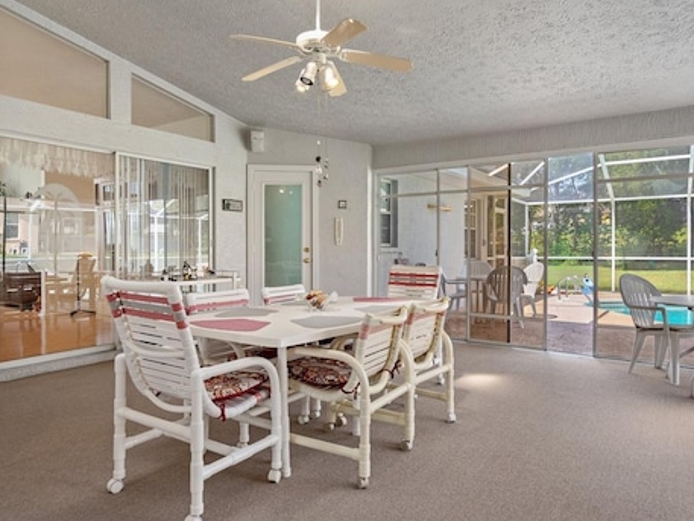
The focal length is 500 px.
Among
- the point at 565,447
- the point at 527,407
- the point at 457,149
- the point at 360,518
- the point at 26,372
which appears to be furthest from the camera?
the point at 457,149

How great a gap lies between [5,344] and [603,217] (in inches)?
245

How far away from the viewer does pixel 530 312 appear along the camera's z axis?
5946 mm

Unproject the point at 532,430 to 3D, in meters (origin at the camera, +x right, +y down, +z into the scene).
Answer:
(1.17, 1.07, 3.14)

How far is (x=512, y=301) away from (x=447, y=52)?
3170 mm

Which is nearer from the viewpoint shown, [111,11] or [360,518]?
[360,518]

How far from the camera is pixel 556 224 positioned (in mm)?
5724

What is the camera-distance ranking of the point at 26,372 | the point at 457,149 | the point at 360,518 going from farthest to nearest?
the point at 457,149 → the point at 26,372 → the point at 360,518

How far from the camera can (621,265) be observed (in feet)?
17.7

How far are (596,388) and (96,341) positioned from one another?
15.8 ft

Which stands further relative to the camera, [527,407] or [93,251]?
[93,251]

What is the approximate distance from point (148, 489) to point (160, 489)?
0.18ft

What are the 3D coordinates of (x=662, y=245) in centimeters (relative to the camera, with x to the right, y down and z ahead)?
(330, -16, 523)

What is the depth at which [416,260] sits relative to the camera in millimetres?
6969

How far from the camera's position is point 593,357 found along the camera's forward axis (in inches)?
212

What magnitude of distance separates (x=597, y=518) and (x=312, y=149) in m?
5.57

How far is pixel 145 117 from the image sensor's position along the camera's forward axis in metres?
5.47

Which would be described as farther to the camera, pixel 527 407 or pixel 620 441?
pixel 527 407

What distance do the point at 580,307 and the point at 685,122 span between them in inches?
86.0

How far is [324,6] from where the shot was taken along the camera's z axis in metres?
3.58

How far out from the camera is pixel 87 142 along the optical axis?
484 cm

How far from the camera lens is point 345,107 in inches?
218

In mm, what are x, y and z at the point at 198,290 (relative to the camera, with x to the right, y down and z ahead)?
(-1713, 350, 5700)
